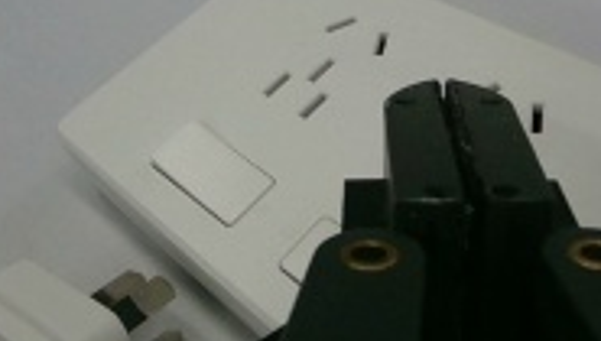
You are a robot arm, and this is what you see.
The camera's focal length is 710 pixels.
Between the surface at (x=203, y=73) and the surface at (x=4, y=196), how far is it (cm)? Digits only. 7.1
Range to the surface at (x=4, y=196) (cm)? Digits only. 20.7
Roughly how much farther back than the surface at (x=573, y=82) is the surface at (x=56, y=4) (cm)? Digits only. 11.4
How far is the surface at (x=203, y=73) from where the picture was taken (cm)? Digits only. 17.8
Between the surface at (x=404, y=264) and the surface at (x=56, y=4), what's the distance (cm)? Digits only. 22.1
